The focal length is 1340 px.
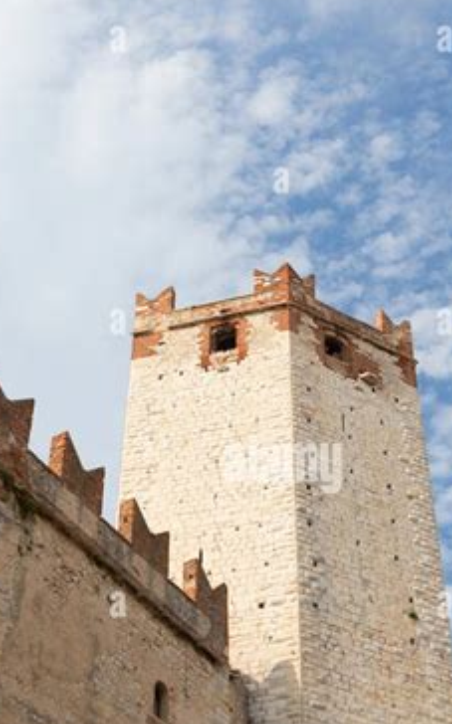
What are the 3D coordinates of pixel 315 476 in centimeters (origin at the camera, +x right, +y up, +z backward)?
(178, -227, -2669)

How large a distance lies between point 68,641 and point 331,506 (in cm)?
950

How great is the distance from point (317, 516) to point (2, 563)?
12.5 m

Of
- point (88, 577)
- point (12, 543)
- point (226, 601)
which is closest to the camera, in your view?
point (12, 543)

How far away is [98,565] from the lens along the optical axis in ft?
63.5

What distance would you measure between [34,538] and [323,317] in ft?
44.1

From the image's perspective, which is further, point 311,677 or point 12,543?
point 311,677

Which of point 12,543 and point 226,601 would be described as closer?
point 12,543

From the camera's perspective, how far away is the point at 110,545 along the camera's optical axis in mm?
19784

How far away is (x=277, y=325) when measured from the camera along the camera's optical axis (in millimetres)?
29494

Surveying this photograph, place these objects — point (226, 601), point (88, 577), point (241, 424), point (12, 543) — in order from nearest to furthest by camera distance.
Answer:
point (12, 543) → point (88, 577) → point (226, 601) → point (241, 424)

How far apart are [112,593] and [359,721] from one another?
6.36m

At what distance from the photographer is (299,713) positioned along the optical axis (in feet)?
74.4

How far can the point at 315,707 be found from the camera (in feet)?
75.1

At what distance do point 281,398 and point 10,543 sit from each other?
45.6ft

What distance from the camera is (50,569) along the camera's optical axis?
18.2 meters

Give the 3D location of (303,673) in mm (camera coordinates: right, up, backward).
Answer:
(1357, -5463, -23181)

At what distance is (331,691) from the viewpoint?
76.5ft

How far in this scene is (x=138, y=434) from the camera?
2855 cm

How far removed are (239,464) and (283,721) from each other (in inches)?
237

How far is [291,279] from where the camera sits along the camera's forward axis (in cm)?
3054

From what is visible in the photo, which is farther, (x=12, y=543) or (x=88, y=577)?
(x=88, y=577)

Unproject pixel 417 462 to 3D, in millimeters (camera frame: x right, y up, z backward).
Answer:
(4100, -2144, -28654)
